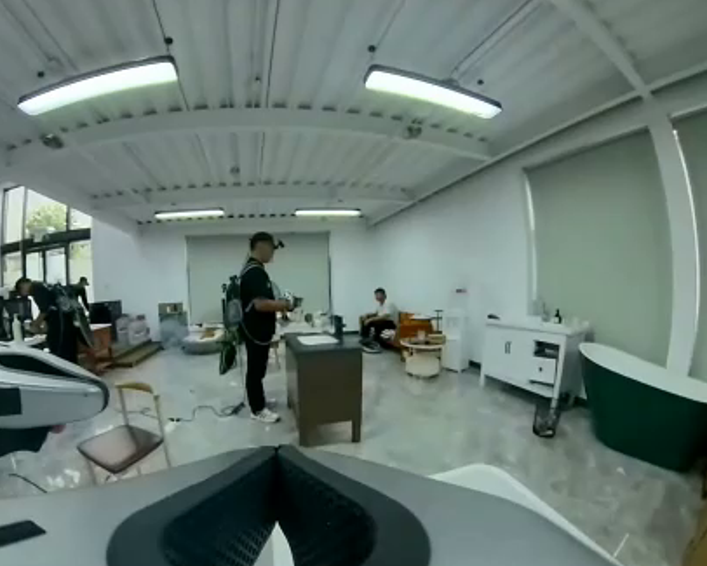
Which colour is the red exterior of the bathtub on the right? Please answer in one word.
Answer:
Green
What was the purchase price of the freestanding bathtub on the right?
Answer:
The purchase price of the bathtub cannot be determined from the photo.
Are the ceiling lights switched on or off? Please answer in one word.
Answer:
On
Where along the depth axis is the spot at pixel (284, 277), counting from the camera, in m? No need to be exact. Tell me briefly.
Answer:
Looks like 5.2 m.
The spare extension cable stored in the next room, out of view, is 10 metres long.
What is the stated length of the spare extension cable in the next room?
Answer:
10 metres
